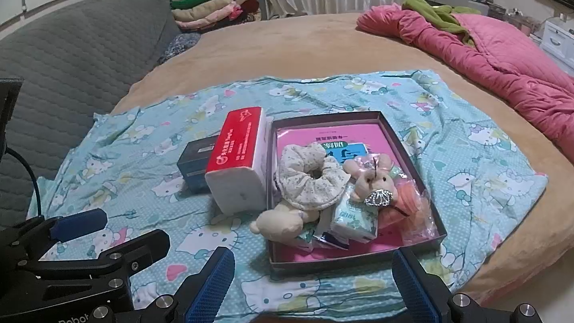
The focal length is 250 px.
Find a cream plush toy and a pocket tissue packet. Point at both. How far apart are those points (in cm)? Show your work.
Cream plush toy: pixel (278, 225), depth ≈ 26.1 cm
Pocket tissue packet: pixel (354, 220), depth ≈ 27.7 cm
Gap across the image ≈ 8.4 cm
Depth gap = 27.7 - 26.1 = 1.6 cm
Distance = √(gap across the image² + depth gap²) = √(8.4² + 1.6²) = 8.6 cm
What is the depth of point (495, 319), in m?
0.06
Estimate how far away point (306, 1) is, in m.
2.25
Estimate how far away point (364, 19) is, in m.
1.05
